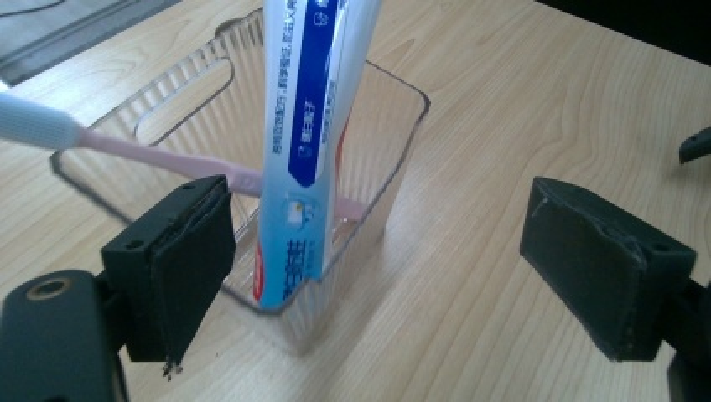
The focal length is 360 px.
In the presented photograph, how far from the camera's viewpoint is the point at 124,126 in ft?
0.448

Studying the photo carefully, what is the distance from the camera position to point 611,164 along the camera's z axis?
27.7 centimetres

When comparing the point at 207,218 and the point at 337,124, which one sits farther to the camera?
the point at 337,124

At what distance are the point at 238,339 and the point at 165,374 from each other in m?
0.038

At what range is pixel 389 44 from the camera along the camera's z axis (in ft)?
1.127

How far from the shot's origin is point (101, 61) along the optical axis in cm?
31.0

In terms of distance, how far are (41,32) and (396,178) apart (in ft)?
5.553

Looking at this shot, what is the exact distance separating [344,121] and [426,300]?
12.0cm

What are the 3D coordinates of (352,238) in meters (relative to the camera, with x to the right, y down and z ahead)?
(0.000, 0.015, 0.142)

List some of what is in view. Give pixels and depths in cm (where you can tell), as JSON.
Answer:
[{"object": "pink toothbrush", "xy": [126, 149], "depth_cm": 12.8}, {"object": "clear ribbed plastic holder", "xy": [381, 133]}]

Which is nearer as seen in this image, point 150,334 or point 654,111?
point 150,334

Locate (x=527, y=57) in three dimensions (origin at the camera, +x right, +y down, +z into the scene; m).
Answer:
(0.166, -0.136, 0.344)

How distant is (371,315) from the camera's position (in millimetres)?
207

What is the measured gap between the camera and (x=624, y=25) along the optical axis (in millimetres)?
427

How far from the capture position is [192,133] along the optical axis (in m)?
0.174

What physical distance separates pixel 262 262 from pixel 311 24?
3.87 inches

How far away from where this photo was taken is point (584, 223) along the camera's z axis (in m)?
0.077

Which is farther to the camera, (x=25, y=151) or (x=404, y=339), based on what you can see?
(x=25, y=151)
